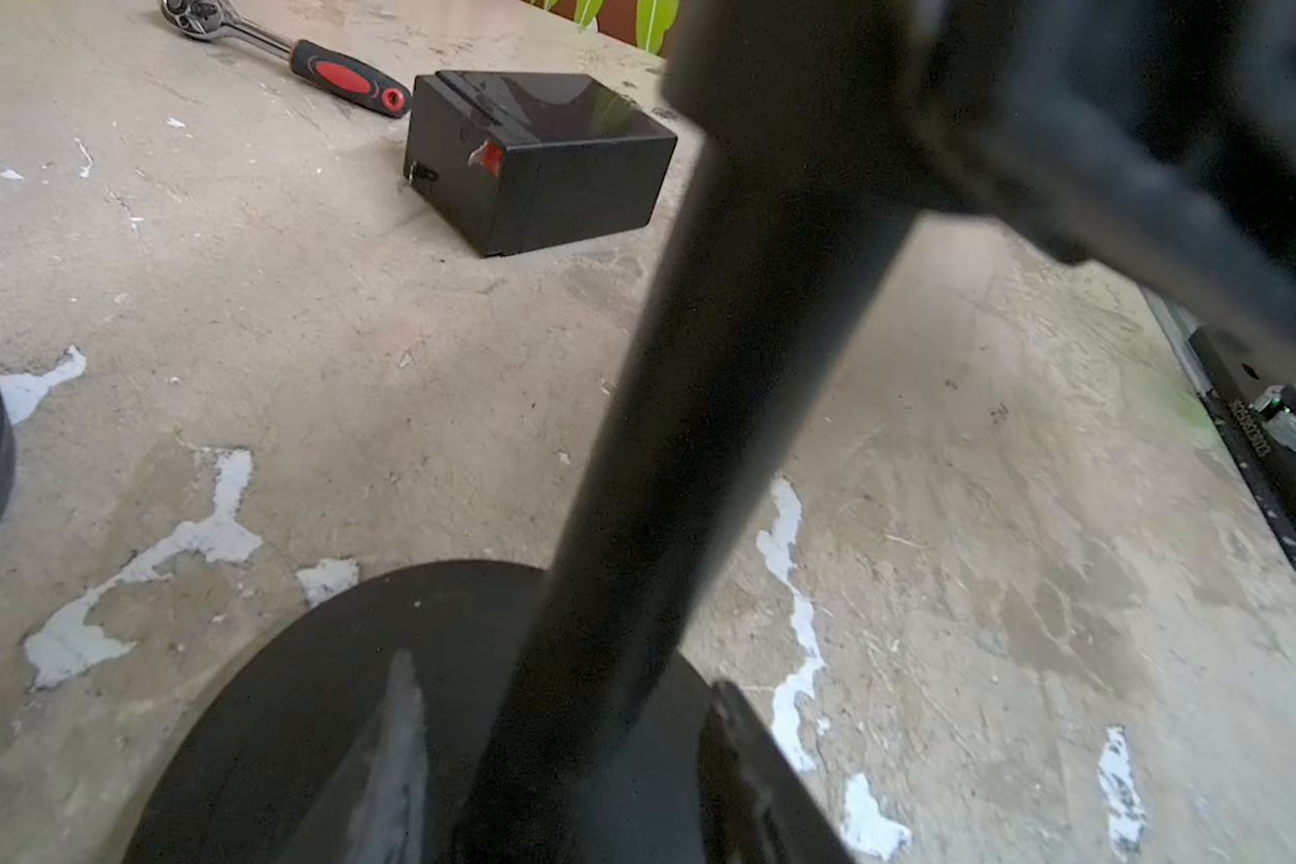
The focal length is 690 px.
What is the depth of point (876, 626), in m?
0.19
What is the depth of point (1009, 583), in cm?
21.6
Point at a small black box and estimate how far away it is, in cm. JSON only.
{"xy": [539, 157], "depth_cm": 26.3}
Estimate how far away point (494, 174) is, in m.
0.26
